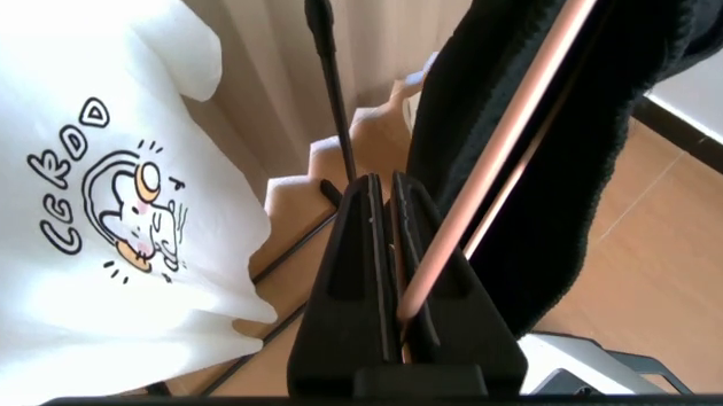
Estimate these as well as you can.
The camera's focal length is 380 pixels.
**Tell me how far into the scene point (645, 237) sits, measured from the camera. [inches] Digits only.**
45.3

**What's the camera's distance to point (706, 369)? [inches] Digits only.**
38.4

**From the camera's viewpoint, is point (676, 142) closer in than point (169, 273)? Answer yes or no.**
no

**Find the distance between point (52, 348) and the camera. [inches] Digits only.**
12.9

